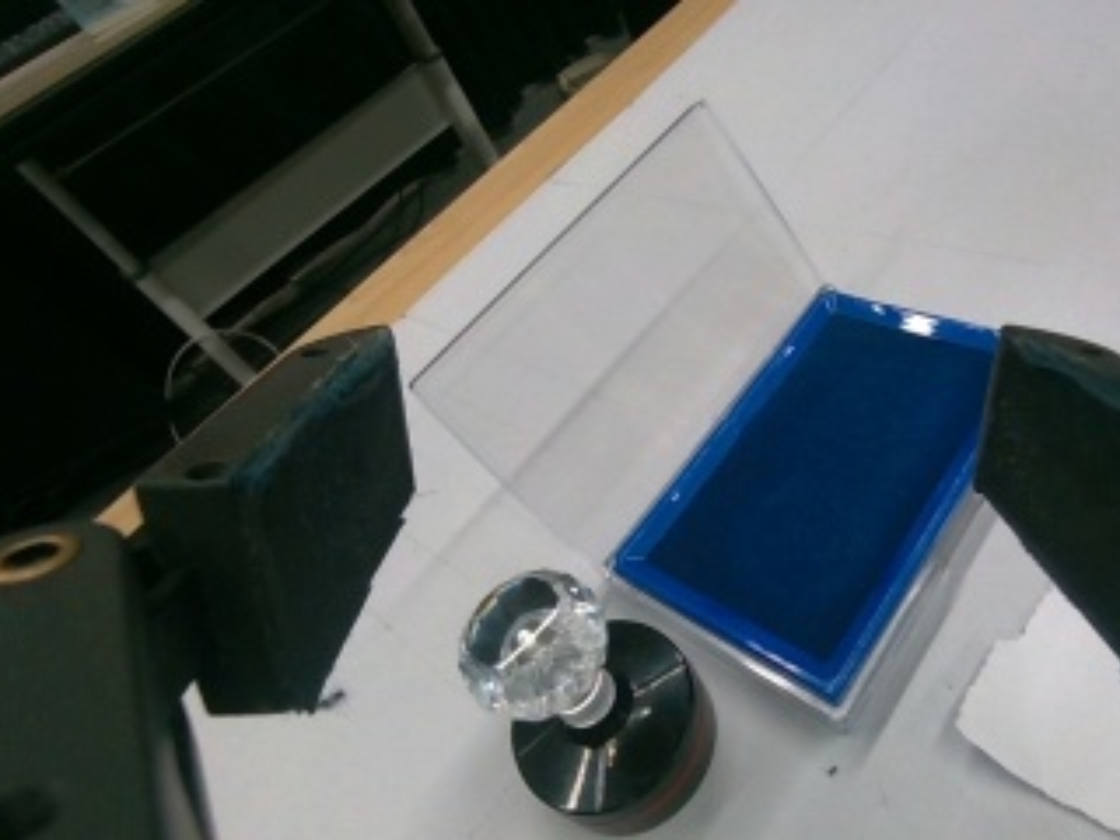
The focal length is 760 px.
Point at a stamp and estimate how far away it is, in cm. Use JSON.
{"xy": [586, 684], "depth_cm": 16.6}
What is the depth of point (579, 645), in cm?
16.5
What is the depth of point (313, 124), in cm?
159.4
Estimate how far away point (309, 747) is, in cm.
25.2
